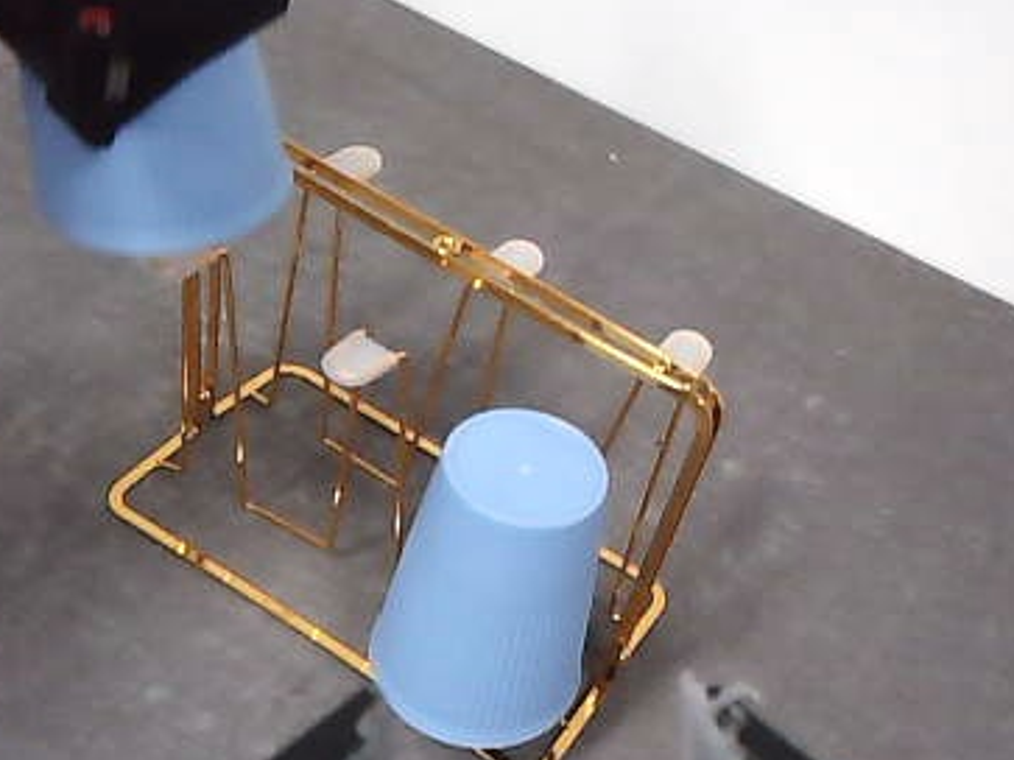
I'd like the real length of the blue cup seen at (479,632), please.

Roughly 12.5 cm

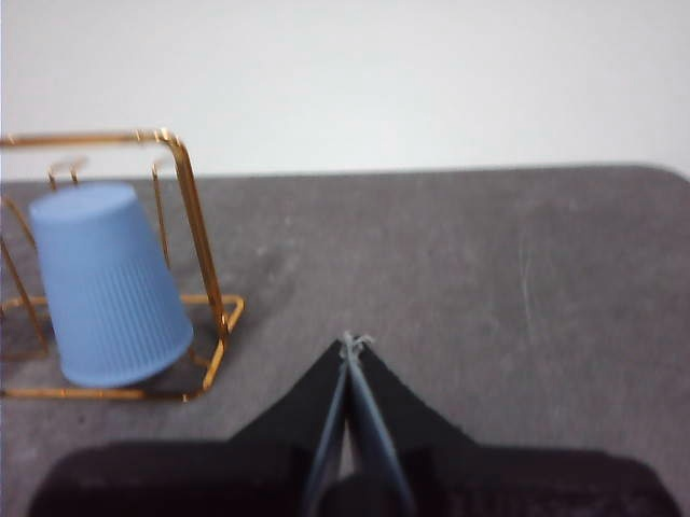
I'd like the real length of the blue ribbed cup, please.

Roughly 12.4 cm

